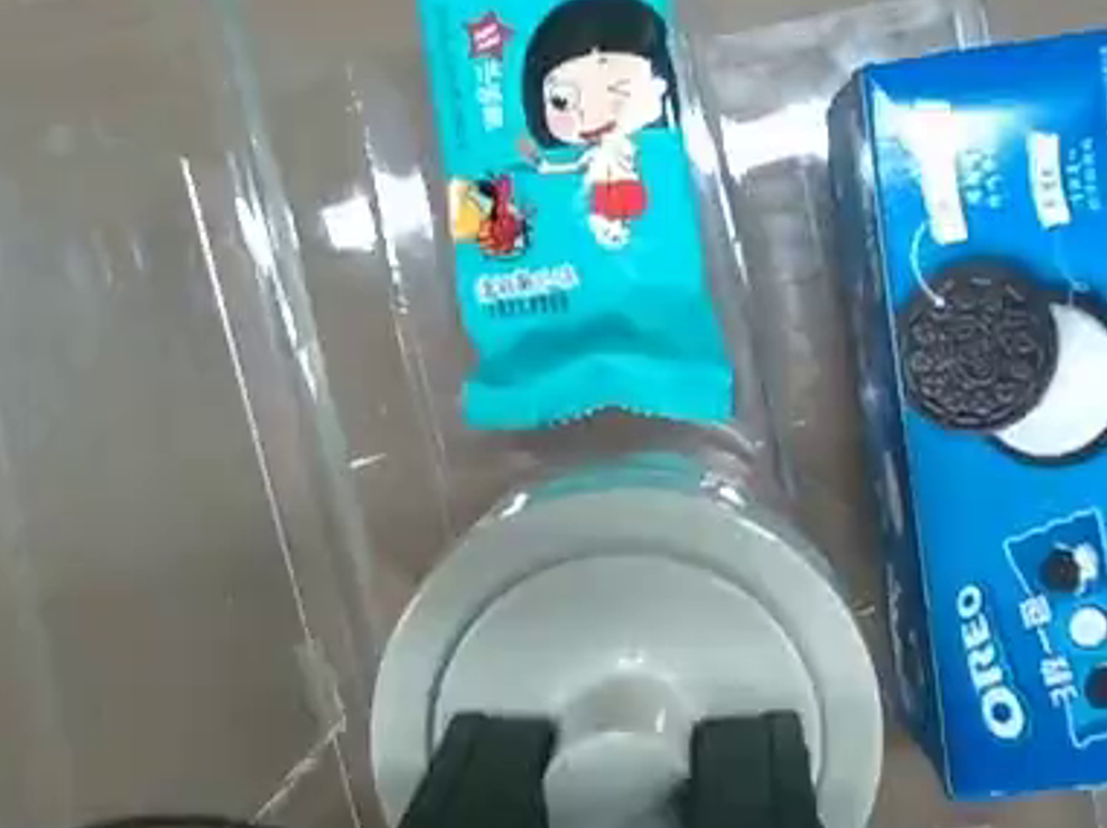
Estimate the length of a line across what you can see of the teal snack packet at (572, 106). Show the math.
Physical size: about 4.5 cm
Edge pixels: (437, 120), (677, 96)
Apparent size = sqrt((677 - 437)^2 + (120 - 96)^2) = 241 px
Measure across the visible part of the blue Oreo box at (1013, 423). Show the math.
Physical size: about 17.4 cm
Edge pixels: (970, 49), (1055, 788)
Apparent size = sqrt((1055 - 970)^2 + (788 - 49)^2) = 744 px
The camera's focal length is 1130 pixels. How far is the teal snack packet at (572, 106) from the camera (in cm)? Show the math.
Depth = focal length * physical size / apparent size = 1130 * 4.5 / 241 = 21.1 cm
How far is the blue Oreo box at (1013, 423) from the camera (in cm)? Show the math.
Depth = focal length * physical size / apparent size = 1130 * 17.4 / 744 = 26.4 cm
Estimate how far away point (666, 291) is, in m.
0.214
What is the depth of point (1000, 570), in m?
0.263
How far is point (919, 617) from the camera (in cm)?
27.4
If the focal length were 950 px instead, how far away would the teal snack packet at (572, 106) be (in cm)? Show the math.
Depth = focal length * physical size / apparent size = 950 * 4.5 / 241 = 17.7 cm
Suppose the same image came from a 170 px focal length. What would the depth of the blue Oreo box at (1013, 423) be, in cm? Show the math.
Depth = focal length * physical size / apparent size = 170 * 17.4 / 744 = 4.0 cm
